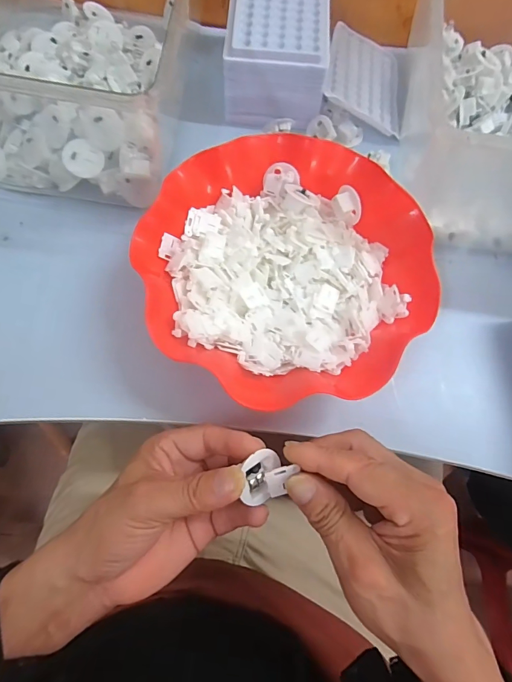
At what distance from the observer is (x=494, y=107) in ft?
1.335

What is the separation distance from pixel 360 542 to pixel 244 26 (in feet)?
1.408

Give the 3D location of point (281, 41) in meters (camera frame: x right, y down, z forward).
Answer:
(0.023, -0.272, 0.357)

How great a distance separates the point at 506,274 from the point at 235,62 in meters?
0.327

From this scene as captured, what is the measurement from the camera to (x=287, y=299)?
0.314 metres

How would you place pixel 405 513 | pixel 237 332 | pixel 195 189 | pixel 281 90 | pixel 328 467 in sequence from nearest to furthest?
pixel 405 513, pixel 328 467, pixel 237 332, pixel 195 189, pixel 281 90

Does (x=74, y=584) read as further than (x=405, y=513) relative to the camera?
Yes

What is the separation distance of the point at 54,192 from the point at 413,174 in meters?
0.350

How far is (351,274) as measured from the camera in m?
0.325

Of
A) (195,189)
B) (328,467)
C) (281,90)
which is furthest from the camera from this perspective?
(281,90)

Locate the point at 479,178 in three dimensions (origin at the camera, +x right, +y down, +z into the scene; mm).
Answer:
(219, -159, 386)

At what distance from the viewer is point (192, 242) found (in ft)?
1.021

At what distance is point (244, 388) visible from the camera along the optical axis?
269mm

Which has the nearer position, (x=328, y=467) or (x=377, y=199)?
(x=328, y=467)

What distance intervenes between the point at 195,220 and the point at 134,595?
0.885 ft

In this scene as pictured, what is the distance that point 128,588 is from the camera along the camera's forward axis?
0.241 meters

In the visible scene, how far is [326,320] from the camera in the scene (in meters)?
0.306

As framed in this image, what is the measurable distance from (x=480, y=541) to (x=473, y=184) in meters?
0.761

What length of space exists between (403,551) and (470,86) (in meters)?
0.456

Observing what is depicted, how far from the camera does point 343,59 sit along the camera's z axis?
1.354ft

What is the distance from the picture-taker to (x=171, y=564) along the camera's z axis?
255 mm

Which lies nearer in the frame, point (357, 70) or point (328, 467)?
point (328, 467)

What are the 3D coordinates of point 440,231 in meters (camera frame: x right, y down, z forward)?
(0.170, -0.101, 0.362)
